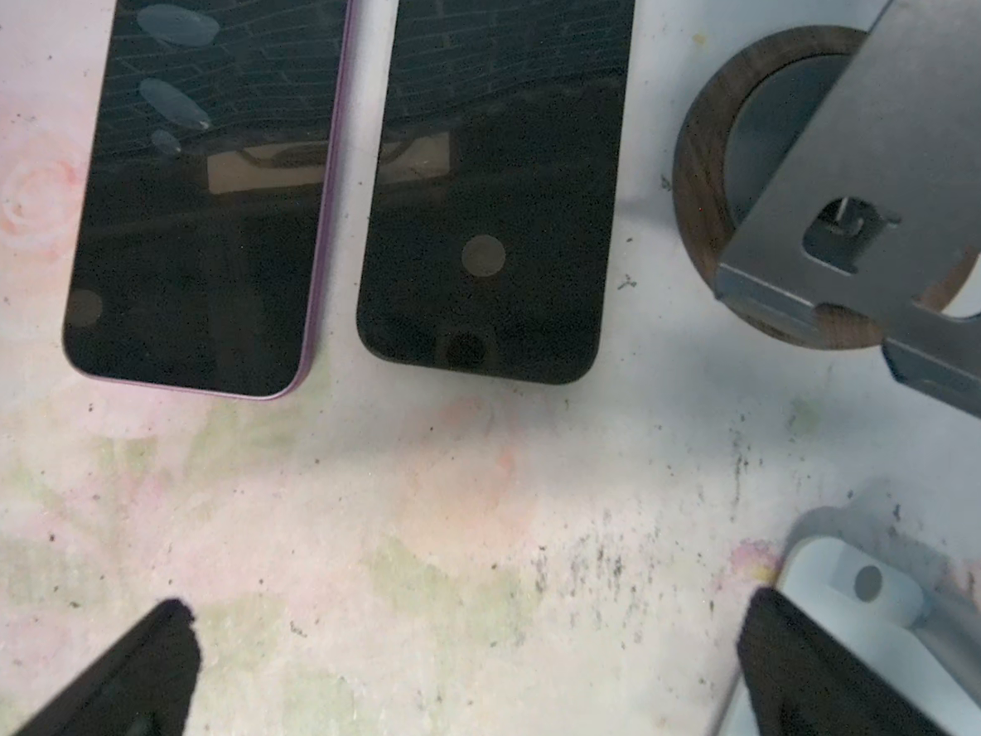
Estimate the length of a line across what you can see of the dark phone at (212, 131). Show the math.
Real size ≈ 7.0 cm
Edge pixels: (97, 116), (328, 148)
Size in the image = sqrt((328 - 97)^2 + (148 - 116)^2) = 233 px
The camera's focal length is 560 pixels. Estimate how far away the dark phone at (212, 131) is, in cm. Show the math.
Distance = focal length * real size / size in the image = 560 * 7.0 / 233 = 16.8 cm
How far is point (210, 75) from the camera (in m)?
0.168
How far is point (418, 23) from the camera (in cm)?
17.2
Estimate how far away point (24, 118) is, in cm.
17.6
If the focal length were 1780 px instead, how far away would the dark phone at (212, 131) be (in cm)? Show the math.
Distance = focal length * real size / size in the image = 1780 * 7.0 / 233 = 53.5 cm
